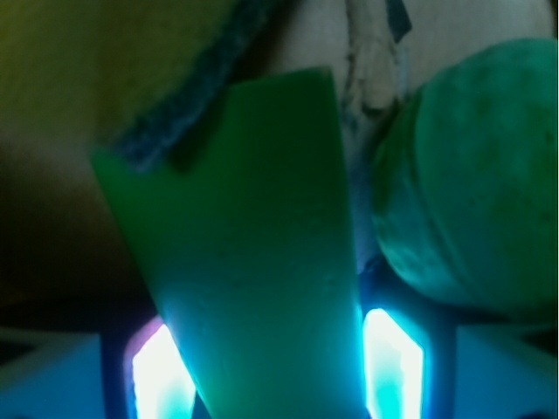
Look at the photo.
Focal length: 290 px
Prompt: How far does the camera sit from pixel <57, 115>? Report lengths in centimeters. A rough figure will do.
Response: Approx. 5 cm

